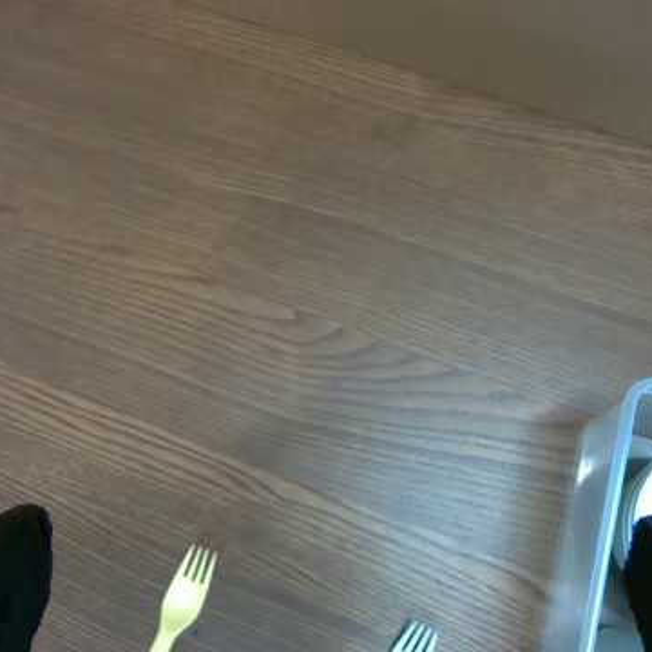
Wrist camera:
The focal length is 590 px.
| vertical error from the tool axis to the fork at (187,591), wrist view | 26.4 cm down |
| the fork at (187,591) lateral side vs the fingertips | left |
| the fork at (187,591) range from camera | 39.8 cm |
